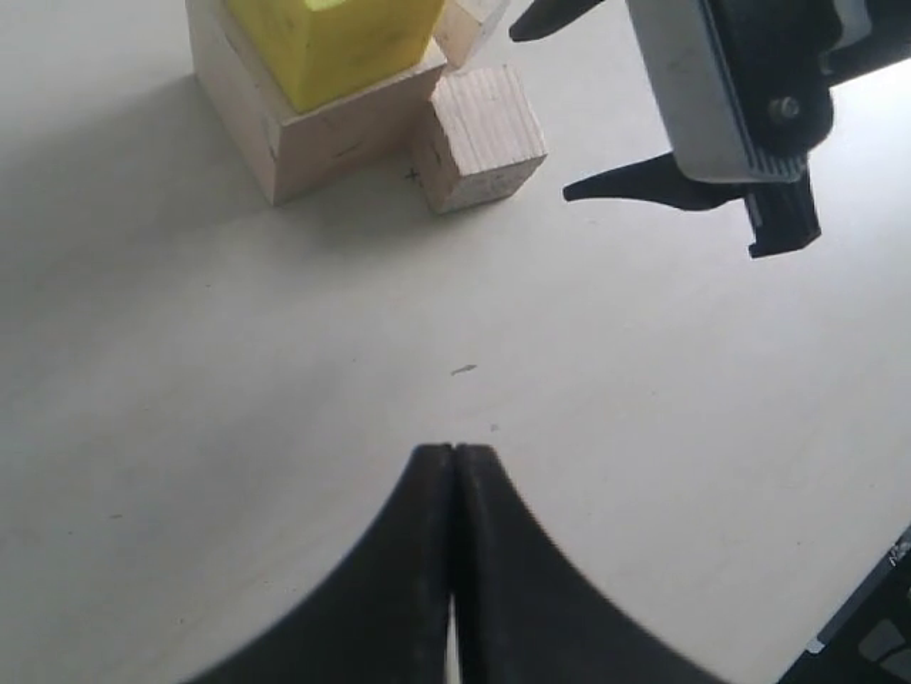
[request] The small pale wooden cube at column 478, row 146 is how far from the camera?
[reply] Close to 32.7 cm.
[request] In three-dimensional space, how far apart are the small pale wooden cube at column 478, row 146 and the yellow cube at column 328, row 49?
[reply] ~10.0 cm
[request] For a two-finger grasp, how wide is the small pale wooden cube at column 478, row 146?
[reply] About 6.4 cm, judging by the image.
